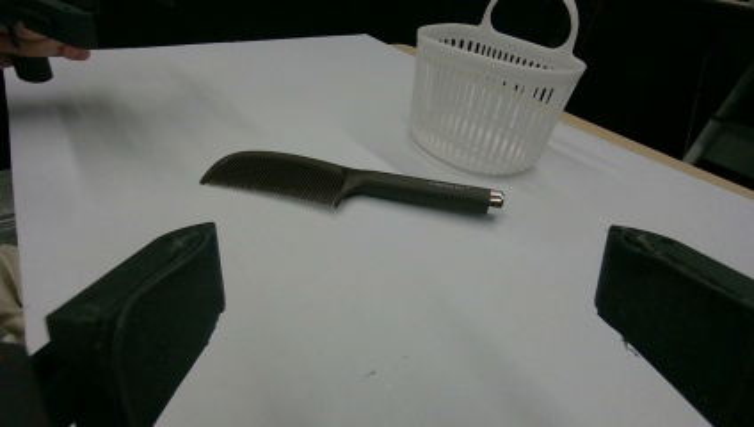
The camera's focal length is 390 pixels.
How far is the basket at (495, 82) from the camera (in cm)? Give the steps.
True size ≈ 12.5 cm
Opposite edges: (415, 87), (575, 87)
Size in pixels = 575 - 415 = 160 px
Distance = focal length * true size / size in pixels = 390 * 12.5 / 160 = 30.5 cm
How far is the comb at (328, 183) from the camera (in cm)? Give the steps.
True size ≈ 20.7 cm
Opposite edges: (215, 163), (486, 211)
Size in pixels = sqrt((486 - 215)^2 + (211 - 163)^2) = 275 px
Distance = focal length * true size / size in pixels = 390 * 20.7 / 275 = 29.4 cm
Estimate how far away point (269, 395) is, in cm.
16.6
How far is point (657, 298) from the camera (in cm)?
7.3
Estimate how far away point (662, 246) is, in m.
0.07
